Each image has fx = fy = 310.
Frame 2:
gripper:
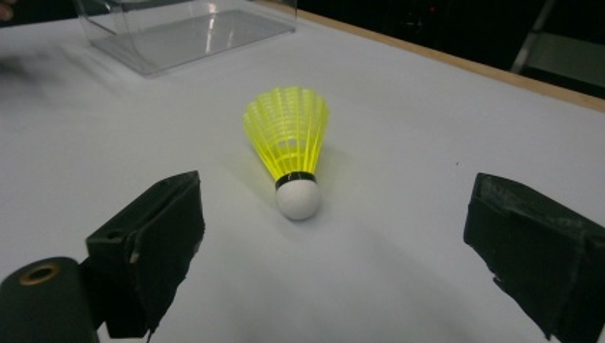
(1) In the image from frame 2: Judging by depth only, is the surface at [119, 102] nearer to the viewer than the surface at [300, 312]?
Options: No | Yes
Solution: No
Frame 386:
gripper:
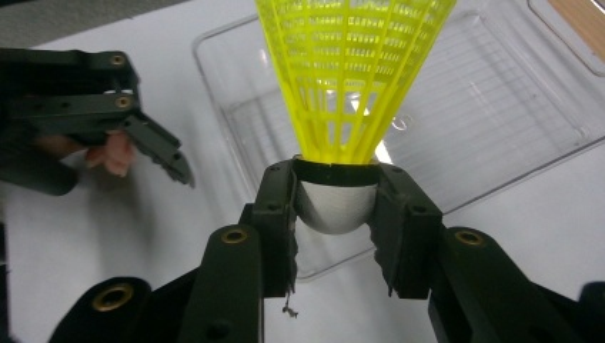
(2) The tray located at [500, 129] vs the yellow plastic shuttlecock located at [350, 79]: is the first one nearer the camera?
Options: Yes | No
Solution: No
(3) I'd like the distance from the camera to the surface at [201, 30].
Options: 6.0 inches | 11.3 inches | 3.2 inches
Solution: 11.3 inches
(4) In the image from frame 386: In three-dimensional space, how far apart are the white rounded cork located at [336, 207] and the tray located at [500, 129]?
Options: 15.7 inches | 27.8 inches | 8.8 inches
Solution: 8.8 inches
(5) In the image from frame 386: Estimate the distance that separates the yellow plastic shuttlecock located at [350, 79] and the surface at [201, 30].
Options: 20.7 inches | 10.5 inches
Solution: 10.5 inches
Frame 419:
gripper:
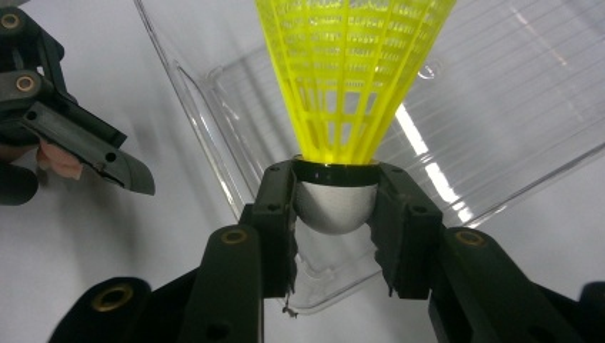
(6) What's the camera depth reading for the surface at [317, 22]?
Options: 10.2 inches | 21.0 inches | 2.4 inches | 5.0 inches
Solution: 2.4 inches
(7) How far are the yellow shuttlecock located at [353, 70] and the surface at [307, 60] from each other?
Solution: 0.4 inches.
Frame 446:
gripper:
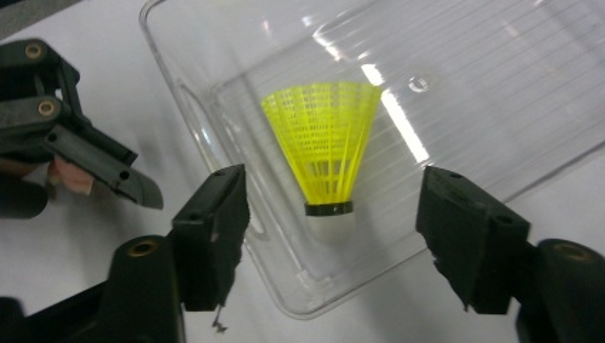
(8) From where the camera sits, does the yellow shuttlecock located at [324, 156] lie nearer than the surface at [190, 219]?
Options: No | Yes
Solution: No
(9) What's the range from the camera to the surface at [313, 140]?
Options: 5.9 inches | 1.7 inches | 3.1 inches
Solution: 5.9 inches
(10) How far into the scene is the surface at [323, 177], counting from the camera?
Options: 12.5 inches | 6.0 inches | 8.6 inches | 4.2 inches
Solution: 6.0 inches
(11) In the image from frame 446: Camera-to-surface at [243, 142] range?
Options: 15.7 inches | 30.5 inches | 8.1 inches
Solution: 8.1 inches
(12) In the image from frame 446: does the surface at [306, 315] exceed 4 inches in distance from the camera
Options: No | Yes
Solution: Yes
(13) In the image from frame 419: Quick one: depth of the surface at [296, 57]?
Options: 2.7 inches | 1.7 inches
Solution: 2.7 inches
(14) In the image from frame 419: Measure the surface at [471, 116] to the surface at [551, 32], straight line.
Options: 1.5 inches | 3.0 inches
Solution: 3.0 inches
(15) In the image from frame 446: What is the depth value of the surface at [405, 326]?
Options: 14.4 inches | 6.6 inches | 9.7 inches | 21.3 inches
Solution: 6.6 inches
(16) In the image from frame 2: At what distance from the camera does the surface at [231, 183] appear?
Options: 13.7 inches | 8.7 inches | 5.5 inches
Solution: 8.7 inches
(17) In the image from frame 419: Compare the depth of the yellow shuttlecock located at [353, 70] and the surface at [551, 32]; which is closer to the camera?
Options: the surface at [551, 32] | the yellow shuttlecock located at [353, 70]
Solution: the yellow shuttlecock located at [353, 70]
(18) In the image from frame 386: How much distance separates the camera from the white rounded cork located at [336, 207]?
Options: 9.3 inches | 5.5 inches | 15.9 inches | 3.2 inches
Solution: 3.2 inches
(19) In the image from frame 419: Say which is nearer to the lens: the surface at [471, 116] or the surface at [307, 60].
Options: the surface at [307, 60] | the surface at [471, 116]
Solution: the surface at [307, 60]
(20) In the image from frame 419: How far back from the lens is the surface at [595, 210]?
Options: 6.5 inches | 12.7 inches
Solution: 6.5 inches
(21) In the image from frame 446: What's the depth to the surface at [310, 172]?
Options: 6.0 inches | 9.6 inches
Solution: 6.0 inches
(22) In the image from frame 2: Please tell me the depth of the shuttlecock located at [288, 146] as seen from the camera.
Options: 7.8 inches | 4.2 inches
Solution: 7.8 inches
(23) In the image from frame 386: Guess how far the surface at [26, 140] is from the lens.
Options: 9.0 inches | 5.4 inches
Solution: 5.4 inches
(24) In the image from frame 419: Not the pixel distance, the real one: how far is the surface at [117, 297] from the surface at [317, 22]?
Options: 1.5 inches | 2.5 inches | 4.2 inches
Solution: 2.5 inches
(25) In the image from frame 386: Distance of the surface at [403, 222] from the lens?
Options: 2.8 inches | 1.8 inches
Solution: 2.8 inches
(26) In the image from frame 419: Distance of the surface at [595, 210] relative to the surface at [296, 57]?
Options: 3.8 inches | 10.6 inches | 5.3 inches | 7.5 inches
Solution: 7.5 inches
